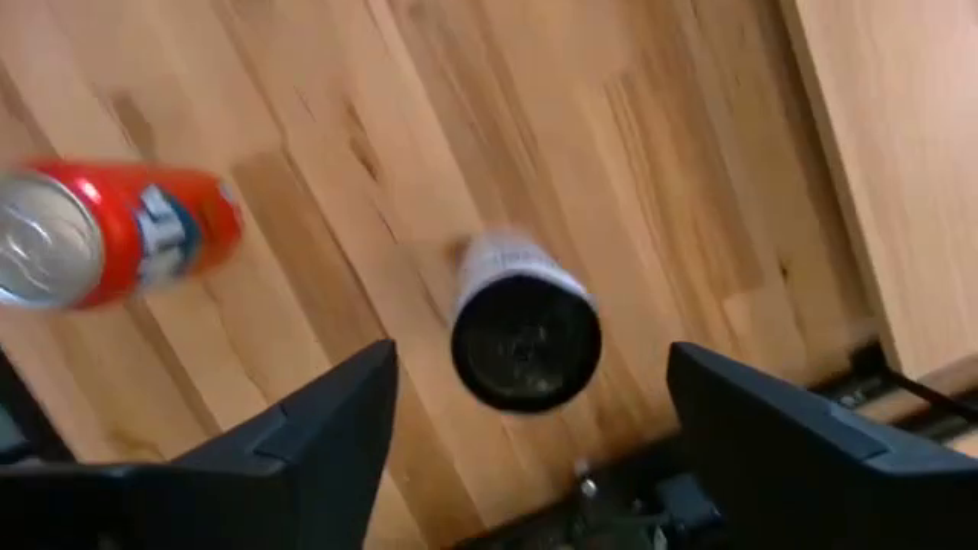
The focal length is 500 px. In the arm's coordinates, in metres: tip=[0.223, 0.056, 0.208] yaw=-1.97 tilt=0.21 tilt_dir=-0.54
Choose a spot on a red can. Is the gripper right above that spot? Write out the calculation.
Red can: at (113, 228)
Going straight down, the gripper lands at: (522, 298)
Gap right in the picture ≈ -0.164 m
Gap up in the picture ≈ 0.024 m
Picture right, in the arm's axes = (cos(yaw), sin(yaw)) = (cos(-1.97), sin(-1.97)) = (-0.389, -0.921)
Picture up, in the arm's axes = (-sin(yaw), cos(yaw)) = (0.921, -0.389)
Move = gap right * picture right + gap up * picture up = -0.164 * (-0.389, -0.921) + 0.024 * (0.921, -0.389) = (0.086, 0.142) m
Goal = tip + move = (0.223, 0.056) + (0.086, 0.142) = (0.309, 0.198) m
Length of the move = sqrt(0.086^2 + 0.142^2) = 0.166 m
Lined up (within 0.02 m)? 0.166 >= 0.02, so no
